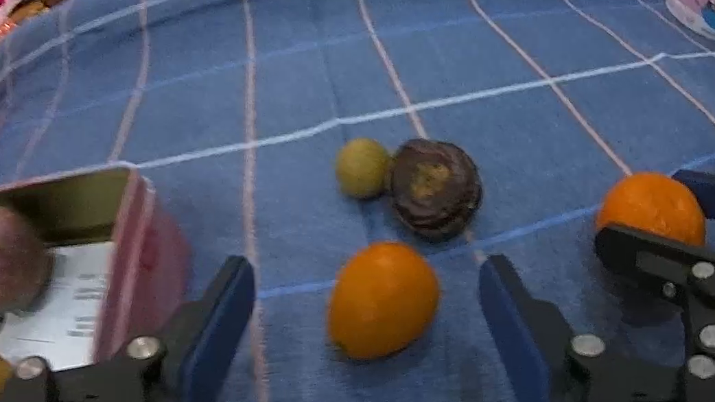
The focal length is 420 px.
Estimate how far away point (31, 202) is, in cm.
15.2
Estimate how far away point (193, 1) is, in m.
0.303
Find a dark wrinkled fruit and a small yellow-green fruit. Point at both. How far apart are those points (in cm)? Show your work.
Dark wrinkled fruit: pixel (436, 188), depth ~ 15.7 cm
Small yellow-green fruit: pixel (362, 167), depth ~ 17.3 cm
Offset across the image ~ 2.9 cm
Depth offset = 17.3 - 15.7 = 1.6 cm
Distance = sqrt(offset across the image**2 + depth offset**2) = sqrt(2.9**2 + 1.6**2) = 3.3 cm
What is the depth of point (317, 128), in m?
0.221
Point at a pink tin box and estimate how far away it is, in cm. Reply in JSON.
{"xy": [132, 270], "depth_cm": 12.0}
